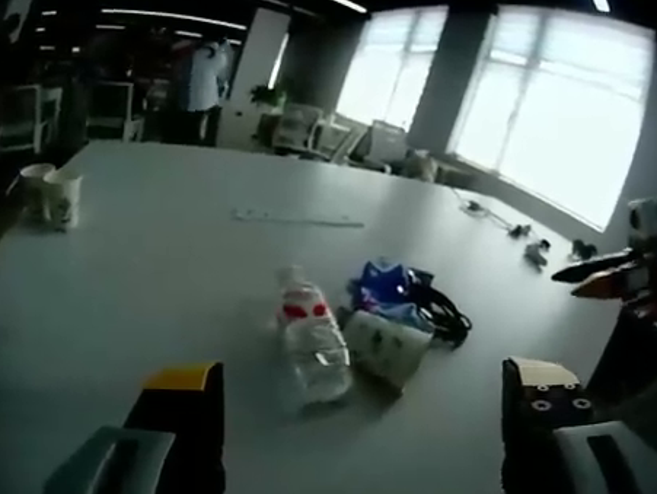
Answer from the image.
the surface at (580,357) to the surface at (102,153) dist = 125.3cm
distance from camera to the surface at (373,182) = 115.6cm
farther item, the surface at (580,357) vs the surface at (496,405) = the surface at (580,357)
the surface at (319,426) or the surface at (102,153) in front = the surface at (319,426)
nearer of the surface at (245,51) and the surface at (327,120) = the surface at (327,120)
